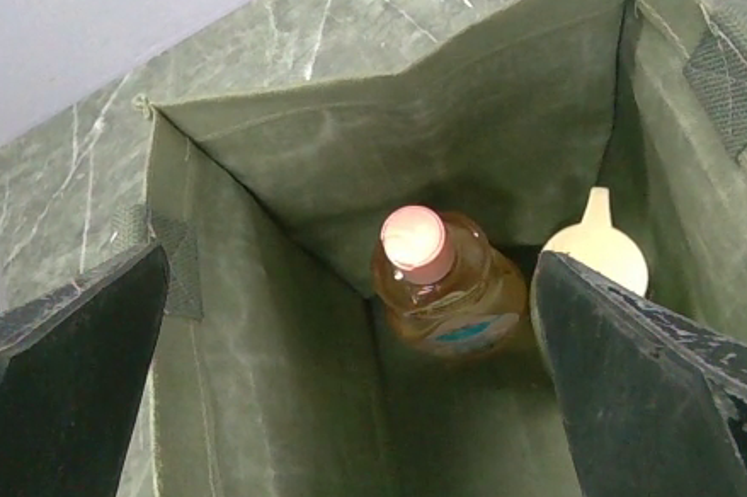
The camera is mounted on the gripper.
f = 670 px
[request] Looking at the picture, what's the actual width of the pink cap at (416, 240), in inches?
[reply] roughly 1.2 in
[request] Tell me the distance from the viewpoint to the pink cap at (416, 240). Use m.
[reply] roughly 0.310 m
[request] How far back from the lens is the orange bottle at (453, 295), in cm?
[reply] roughly 33.8 cm
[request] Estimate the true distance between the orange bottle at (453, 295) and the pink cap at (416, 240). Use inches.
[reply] roughly 1.8 in
